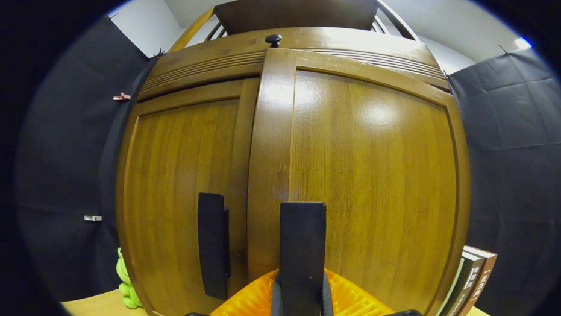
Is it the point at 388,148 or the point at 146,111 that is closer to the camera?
the point at 388,148

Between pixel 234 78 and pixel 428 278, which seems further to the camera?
pixel 234 78

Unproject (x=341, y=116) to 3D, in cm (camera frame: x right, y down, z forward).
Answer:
(5.5, -4.5, 16.9)

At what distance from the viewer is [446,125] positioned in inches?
7.02

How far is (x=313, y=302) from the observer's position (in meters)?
0.090

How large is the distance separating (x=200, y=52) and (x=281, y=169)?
329mm

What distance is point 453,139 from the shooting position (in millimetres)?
175

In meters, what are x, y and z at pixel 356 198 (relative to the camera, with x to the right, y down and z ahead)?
(0.065, 0.039, 0.152)

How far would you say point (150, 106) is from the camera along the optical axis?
0.276m

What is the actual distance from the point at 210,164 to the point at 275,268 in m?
0.160

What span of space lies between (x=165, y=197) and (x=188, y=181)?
49mm

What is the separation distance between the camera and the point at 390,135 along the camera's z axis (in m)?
0.167

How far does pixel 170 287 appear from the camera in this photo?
0.200 metres

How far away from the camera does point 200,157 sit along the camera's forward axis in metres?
0.237

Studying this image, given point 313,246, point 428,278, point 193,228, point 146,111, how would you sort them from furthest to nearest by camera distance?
point 146,111, point 193,228, point 428,278, point 313,246

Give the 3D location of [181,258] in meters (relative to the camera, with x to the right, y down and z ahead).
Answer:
(-0.144, 0.151, 0.209)

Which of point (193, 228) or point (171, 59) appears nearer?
point (193, 228)

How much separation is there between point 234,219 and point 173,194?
0.099 metres

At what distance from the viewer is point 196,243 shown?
21.1cm

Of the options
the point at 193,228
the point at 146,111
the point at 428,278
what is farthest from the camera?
the point at 146,111

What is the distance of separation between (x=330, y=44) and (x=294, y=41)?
0.059 meters

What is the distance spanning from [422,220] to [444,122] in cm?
14.8

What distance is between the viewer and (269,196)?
146mm
